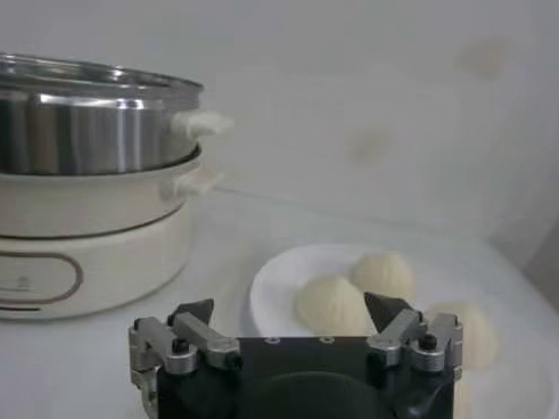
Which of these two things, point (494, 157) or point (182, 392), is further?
point (494, 157)

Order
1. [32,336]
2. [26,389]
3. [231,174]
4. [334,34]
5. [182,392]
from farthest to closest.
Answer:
[231,174] → [334,34] → [32,336] → [26,389] → [182,392]

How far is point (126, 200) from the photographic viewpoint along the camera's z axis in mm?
345

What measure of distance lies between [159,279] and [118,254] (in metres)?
0.076

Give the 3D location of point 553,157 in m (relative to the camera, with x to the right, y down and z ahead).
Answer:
(0.495, -0.093, 0.679)

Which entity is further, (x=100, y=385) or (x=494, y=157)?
(x=494, y=157)

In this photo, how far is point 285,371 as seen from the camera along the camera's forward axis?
0.467ft

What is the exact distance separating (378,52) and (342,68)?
6.7cm

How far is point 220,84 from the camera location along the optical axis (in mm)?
717

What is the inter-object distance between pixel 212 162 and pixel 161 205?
1.266 ft

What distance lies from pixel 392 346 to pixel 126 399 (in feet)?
0.801

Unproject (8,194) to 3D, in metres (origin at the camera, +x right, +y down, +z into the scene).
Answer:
(-0.212, -0.012, 0.288)

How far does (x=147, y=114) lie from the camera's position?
333 millimetres

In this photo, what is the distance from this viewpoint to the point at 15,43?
0.741 meters

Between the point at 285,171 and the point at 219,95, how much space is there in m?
0.194

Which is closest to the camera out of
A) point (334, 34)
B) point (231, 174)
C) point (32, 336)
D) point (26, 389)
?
point (26, 389)

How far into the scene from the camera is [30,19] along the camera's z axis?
28.49 inches

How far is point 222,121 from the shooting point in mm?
410

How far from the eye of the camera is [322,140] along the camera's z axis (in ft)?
2.358

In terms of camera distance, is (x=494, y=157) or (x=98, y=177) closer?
(x=98, y=177)

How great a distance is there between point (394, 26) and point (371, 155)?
0.224 m

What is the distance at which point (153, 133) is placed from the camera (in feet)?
1.131

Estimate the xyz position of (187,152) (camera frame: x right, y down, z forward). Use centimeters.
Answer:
(-9.9, -6.2, 40.2)
